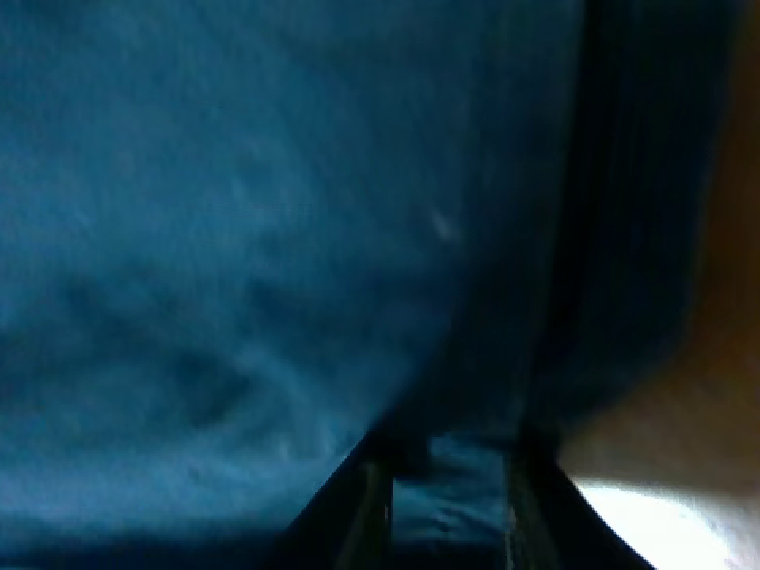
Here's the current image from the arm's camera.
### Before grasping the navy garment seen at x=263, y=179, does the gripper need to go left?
yep

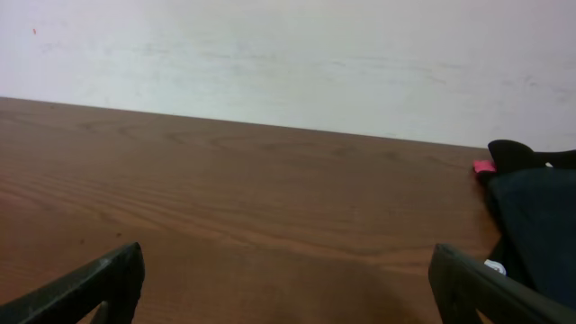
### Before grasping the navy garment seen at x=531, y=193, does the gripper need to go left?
nope

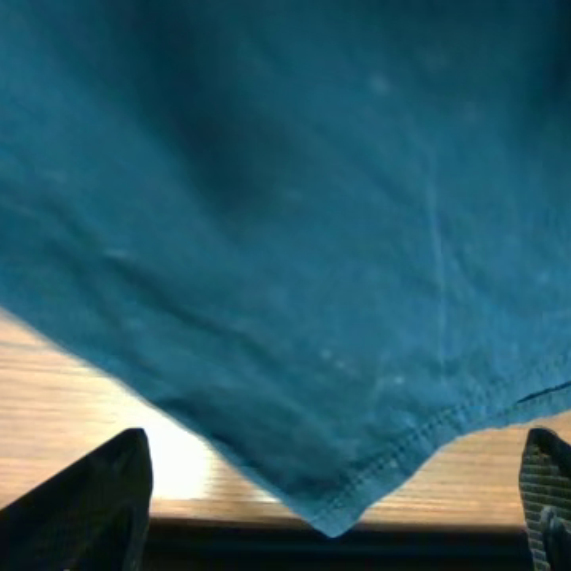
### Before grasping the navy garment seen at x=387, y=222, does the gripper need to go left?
nope

